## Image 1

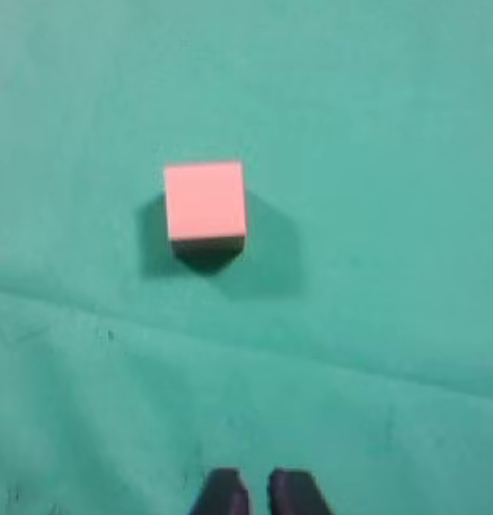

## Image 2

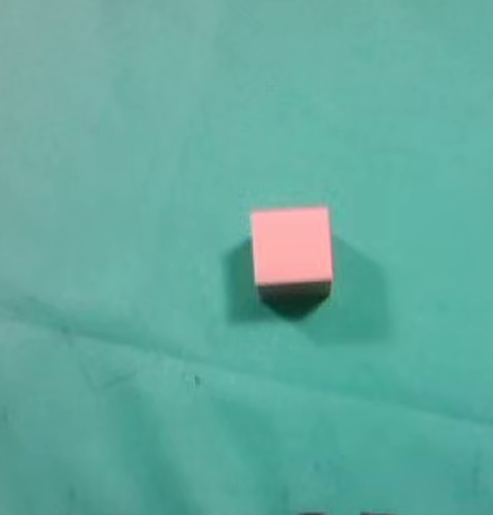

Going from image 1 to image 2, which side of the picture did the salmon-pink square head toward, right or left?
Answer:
right
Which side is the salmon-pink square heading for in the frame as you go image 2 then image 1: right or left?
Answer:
left
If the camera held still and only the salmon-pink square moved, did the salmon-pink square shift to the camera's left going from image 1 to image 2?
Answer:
no
